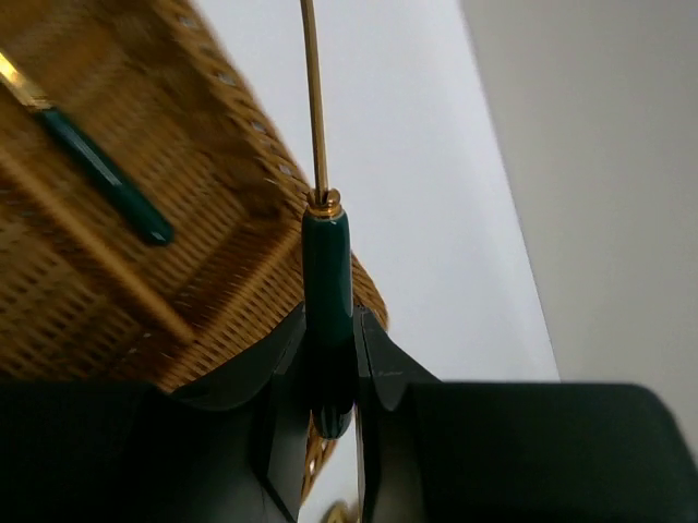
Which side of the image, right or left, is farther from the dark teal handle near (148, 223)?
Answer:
Right
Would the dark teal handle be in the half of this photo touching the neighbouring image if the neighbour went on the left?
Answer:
Yes
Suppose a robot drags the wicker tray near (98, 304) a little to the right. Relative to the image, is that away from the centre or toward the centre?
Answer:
Toward the centre
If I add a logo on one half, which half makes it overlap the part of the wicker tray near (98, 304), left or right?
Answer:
Left
